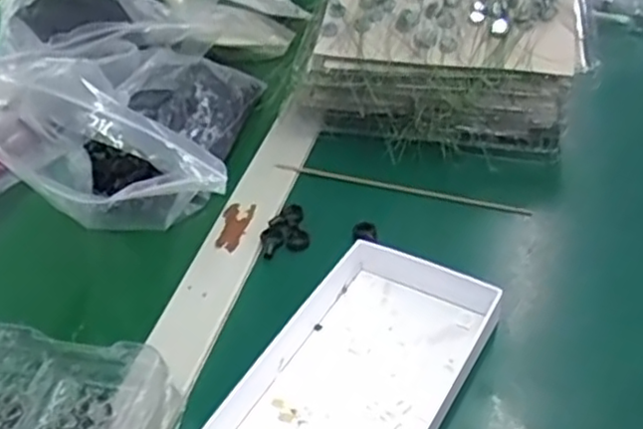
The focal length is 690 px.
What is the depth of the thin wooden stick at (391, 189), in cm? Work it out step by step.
Endpoints: (274, 165), (532, 213)
Real span ~ 19.2 cm
Span in the image = sqrt((532 - 274)**2 + (213 - 165)**2) = 262 px
Depth = focal length * real span / span in the image = 690 * 19.2 / 262 = 50.6 cm
